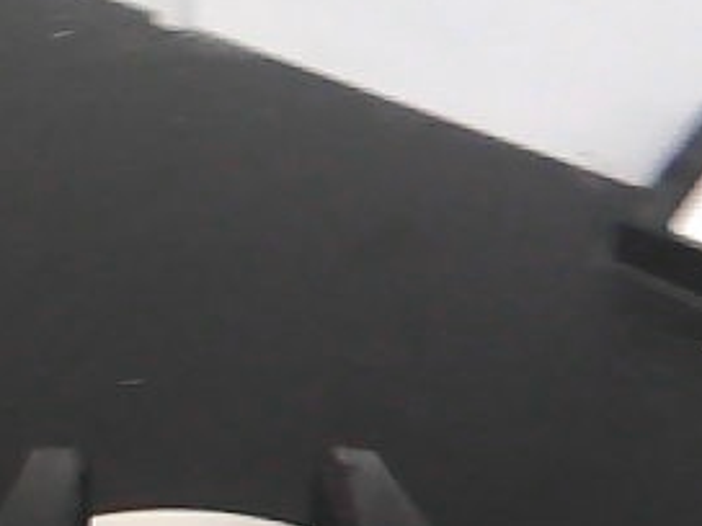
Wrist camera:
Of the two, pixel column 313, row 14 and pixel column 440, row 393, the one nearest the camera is pixel column 440, row 393.
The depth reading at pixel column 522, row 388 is 23.2 inches.
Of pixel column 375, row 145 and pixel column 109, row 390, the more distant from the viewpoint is pixel column 375, row 145.
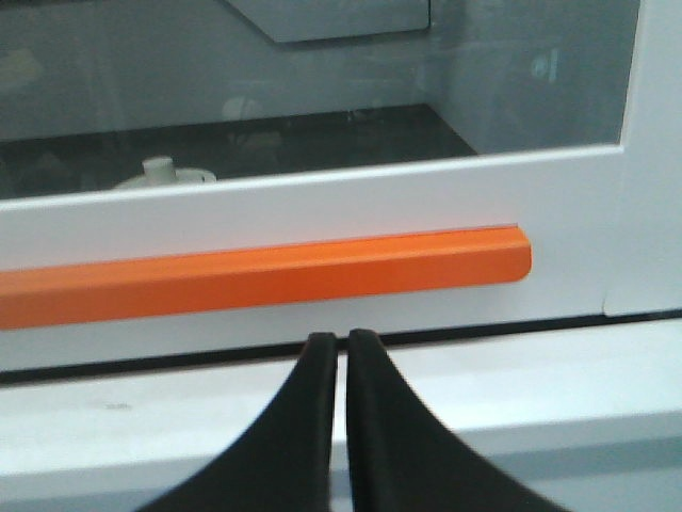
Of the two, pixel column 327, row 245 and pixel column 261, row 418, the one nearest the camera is pixel column 261, row 418.
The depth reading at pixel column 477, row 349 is 12.1 inches.
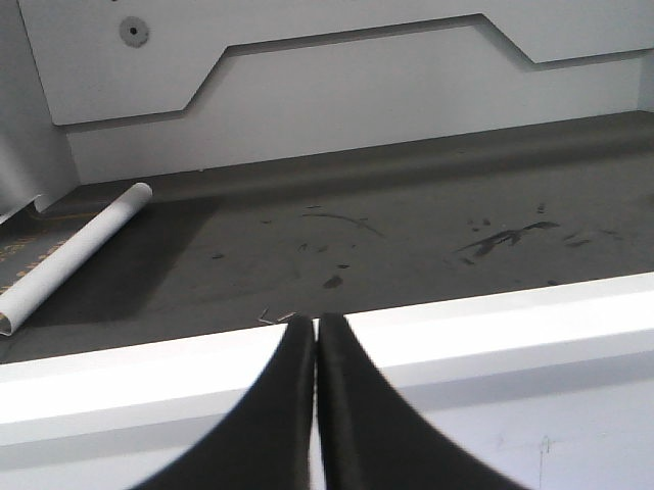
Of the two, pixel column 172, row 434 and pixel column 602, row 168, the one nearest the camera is pixel column 172, row 434.
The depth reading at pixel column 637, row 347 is 14.1 inches.
